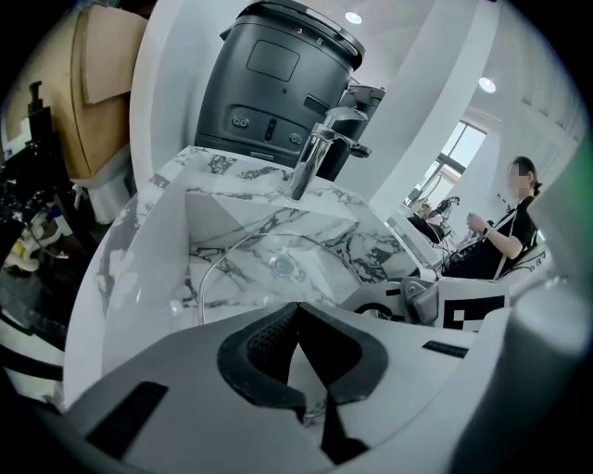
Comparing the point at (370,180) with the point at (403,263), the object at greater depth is the point at (370,180).
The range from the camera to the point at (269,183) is 11.3 in.
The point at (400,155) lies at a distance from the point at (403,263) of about 14.1 in.
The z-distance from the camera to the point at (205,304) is 7.7 in.
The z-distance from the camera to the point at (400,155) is 14.1 in.
